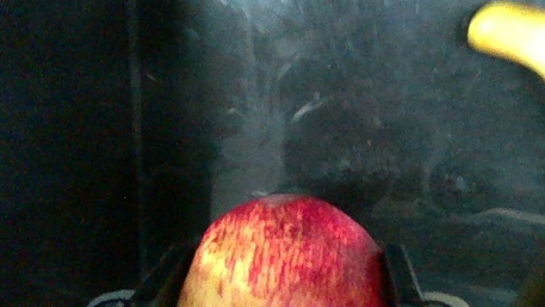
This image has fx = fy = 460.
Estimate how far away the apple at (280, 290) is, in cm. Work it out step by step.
Physical size: about 5.8 cm
Opposite edges: (181, 290), (389, 290)
Apparent size = 389 - 181 = 208 px
Distance = focal length * physical size / apparent size = 460 * 5.8 / 208 = 12.8 cm
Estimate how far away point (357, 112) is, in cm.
19.4
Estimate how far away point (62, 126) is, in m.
0.176
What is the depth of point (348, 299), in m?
0.121
